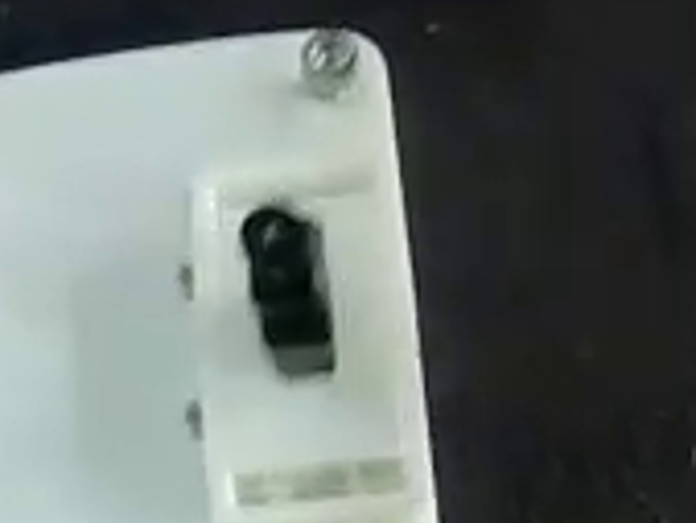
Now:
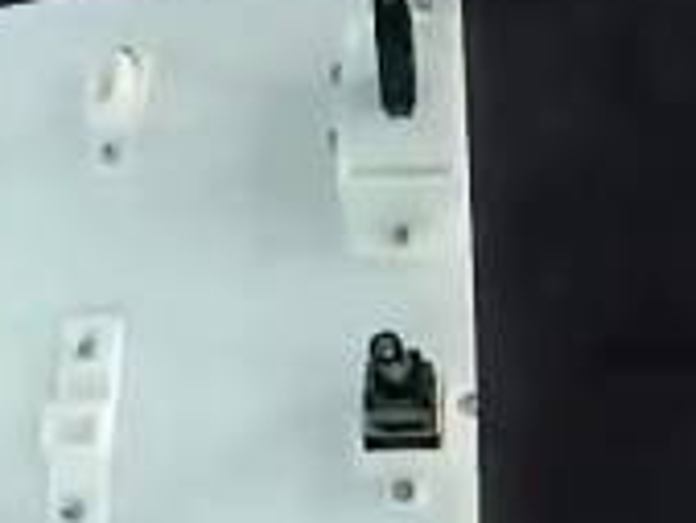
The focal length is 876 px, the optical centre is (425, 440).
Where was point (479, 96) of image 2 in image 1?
[431, 254]
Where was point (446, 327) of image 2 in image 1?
out of view
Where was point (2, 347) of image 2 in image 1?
out of view
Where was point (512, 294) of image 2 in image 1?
out of view
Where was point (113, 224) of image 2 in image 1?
out of view
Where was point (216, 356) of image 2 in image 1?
out of view
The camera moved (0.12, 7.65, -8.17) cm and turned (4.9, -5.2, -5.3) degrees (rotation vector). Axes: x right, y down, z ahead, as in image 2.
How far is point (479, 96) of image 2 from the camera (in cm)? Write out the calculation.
Same point in image 1: (431, 254)
Lens distortion: too large to triangulate
Depth ≈ 23.0 cm
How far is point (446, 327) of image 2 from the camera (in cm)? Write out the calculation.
Same point in image 1: out of view, so can't triangulate
Depth ≈ 20.7 cm
